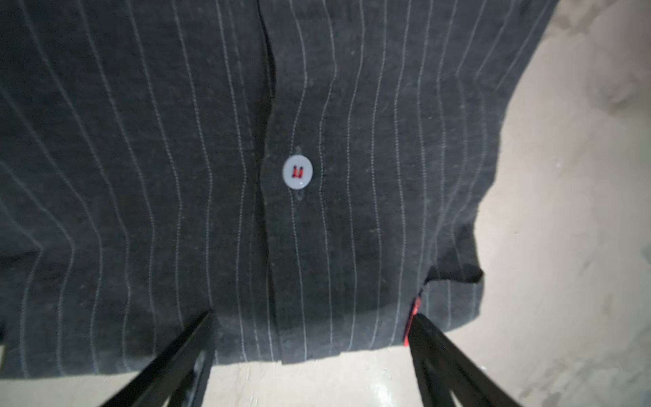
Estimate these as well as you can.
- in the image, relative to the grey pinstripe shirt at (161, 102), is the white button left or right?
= right
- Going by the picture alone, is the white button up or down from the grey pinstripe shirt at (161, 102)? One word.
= down
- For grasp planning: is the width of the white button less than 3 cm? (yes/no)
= Yes.
